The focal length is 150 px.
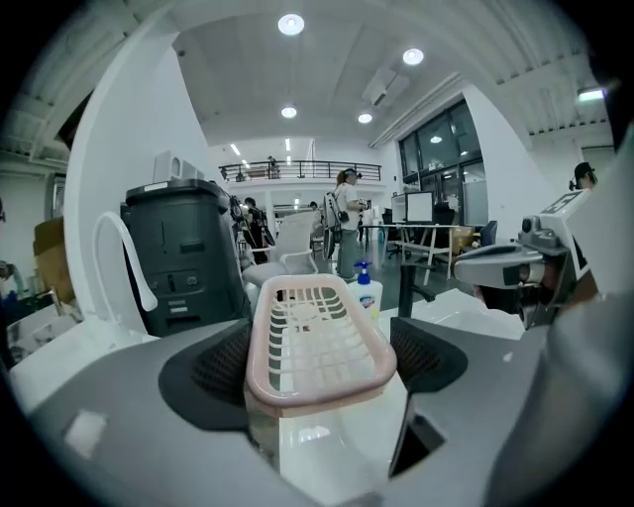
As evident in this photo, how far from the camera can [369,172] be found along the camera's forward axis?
5988 millimetres

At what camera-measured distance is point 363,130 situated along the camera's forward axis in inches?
198.69

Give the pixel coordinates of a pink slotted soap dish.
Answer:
[319, 342]

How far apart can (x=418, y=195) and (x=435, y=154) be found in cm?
402.1

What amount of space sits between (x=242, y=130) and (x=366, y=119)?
465.2 centimetres

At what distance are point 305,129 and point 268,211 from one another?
11.600ft

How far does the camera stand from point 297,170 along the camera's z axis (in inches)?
219.55

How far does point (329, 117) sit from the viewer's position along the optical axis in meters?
4.470

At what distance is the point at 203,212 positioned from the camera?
1.979 feet

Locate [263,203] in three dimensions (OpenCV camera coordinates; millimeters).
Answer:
(-2186, -1821, 5428)

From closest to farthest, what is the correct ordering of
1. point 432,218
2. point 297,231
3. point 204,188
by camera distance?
point 204,188, point 297,231, point 432,218

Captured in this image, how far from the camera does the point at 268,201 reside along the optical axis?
17.274ft

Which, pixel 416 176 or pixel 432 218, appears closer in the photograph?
pixel 432 218

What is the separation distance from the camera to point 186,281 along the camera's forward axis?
0.570 m

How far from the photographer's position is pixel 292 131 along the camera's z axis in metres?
4.827

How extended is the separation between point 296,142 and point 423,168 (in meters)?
4.985

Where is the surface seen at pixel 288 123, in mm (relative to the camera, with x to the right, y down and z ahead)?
(-1143, -4719, 4487)

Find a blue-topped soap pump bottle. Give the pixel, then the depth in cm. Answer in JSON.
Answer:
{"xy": [369, 290], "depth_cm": 32.7}

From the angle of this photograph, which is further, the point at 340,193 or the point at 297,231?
the point at 340,193
